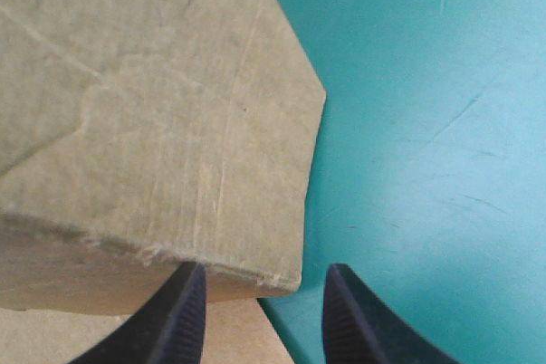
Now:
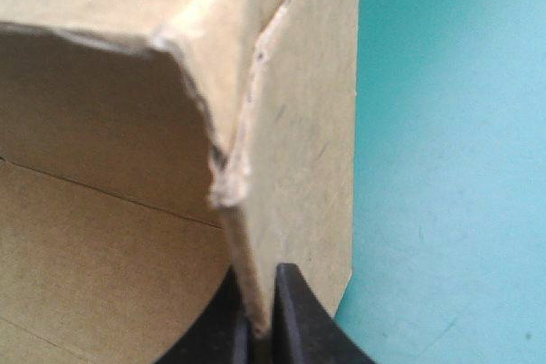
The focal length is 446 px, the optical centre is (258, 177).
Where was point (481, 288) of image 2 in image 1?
[510, 52]
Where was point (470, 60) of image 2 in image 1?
out of view
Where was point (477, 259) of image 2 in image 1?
[510, 18]
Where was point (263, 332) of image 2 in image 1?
moved
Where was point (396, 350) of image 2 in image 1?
[397, 134]
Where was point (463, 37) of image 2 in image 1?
out of view
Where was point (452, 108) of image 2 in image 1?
out of view
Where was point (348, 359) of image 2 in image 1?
on the gripper
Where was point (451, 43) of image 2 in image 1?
out of view
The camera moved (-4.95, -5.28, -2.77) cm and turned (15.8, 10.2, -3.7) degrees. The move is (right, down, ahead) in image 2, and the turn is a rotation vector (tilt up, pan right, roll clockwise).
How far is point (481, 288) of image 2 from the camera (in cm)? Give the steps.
Same point in image 1: (510, 52)
Lens distortion: small
Corrected for the turn = (510, 52) rotated by (-15.8, -10.2, 3.7) degrees = (411, 195)
Disparity in y = 195 − 288 = -93 px
Pixels from centre = 195 − 177 = 18 px
Depth = (focal length × move down − pixels from centre × move ahead) ÷ disparity = (446 × (-5.28) − 18 × (-2.77)) ÷ (-93) = (-2354.88 − (-49.86)) ÷ (-93) = -2305.02 ÷ (-93) = 24.8 cm
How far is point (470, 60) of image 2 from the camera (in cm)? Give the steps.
Same point in image 1: out of view, so can't triangulate
Depth ≈ 32.2 cm
